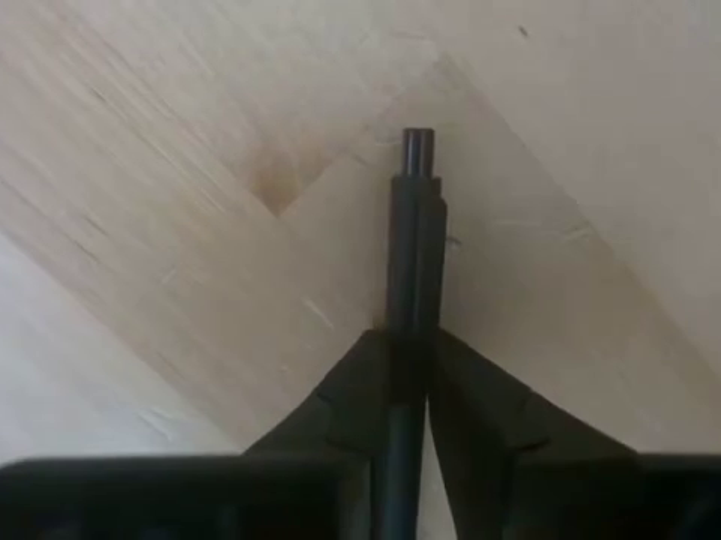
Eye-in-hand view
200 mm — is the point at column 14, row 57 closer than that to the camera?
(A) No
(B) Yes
B
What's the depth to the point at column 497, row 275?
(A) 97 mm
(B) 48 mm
A
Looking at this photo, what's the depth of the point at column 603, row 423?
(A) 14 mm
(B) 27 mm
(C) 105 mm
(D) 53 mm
C
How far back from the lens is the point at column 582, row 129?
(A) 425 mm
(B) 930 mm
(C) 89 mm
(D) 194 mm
C
